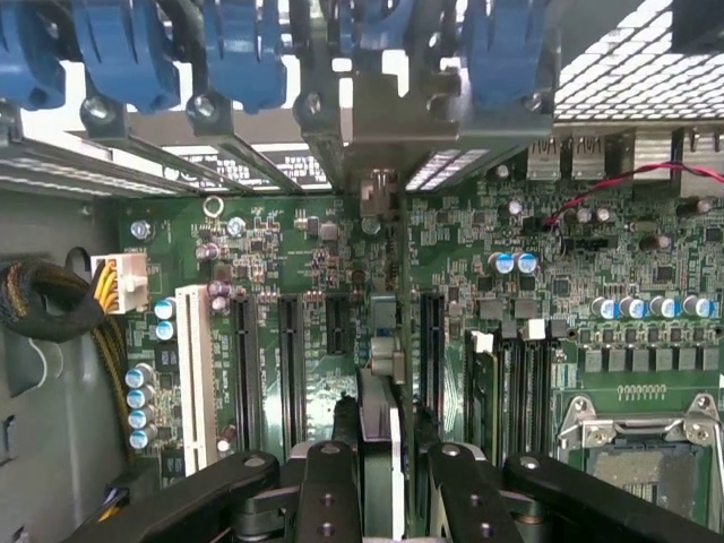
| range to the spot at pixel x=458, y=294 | 20 cm |
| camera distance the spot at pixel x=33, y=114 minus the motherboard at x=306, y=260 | -11 cm |
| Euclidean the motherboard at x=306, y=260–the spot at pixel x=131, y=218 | 8 cm |
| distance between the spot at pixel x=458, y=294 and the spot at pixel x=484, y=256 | 2 cm |
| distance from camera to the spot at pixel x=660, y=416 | 20 cm |
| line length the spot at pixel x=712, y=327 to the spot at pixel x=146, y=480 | 26 cm |
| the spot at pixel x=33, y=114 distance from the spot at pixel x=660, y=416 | 25 cm |
